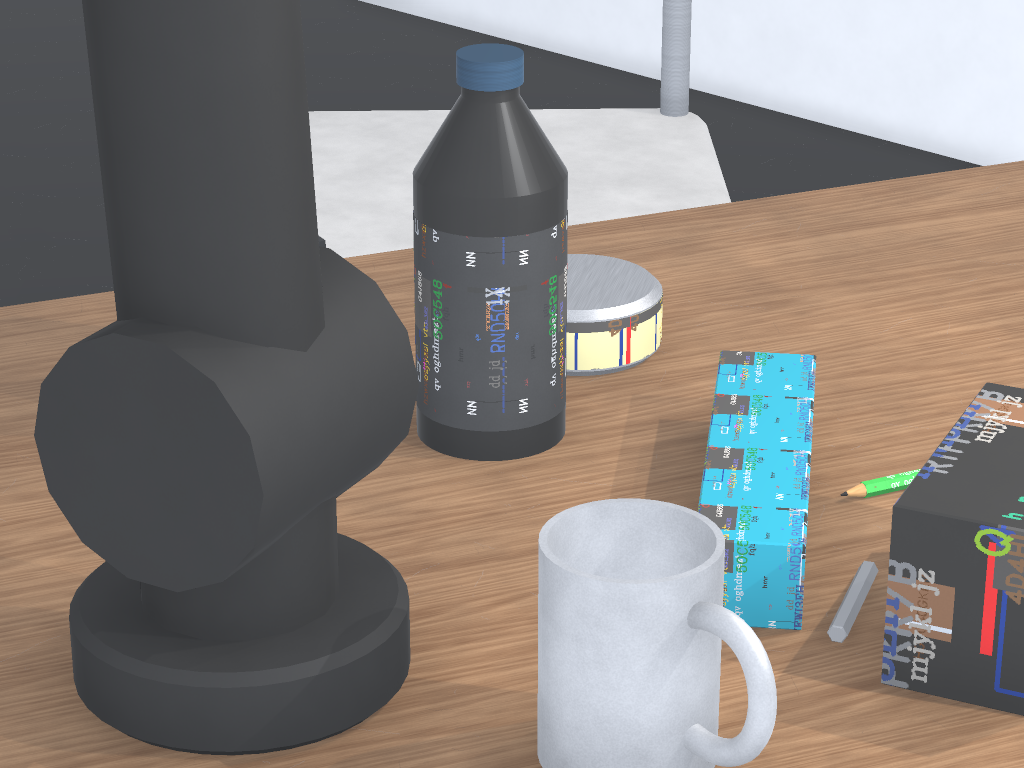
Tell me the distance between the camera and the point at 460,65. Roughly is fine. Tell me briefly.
Roughly 113 centimeters.
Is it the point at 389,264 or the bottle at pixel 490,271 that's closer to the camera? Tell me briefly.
The closer one is the bottle at pixel 490,271.
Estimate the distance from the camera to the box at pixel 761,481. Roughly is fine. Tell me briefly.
Roughly 107 centimeters.
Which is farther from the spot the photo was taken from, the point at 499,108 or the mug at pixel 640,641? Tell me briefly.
That would be the point at 499,108.
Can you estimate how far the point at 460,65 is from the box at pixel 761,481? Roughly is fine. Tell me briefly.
Roughly 23 centimeters in a straight line.
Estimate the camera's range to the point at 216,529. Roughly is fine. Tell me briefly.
Estimated at 91 centimeters.
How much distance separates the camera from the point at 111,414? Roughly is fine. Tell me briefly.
I'd say 92 centimeters.
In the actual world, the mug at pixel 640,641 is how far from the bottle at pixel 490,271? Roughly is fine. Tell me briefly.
Approximately 29 centimeters.
